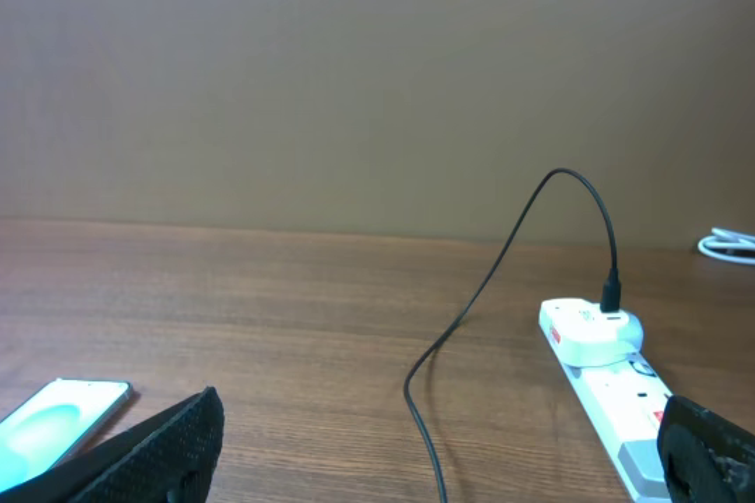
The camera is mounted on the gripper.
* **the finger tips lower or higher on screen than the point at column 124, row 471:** higher
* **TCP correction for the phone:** left by 10.8 inches; down by 6.8 inches
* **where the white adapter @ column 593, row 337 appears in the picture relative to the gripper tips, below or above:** above
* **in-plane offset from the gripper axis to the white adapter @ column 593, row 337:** right by 4.5 inches; down by 5.3 inches
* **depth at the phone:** 12.6 inches
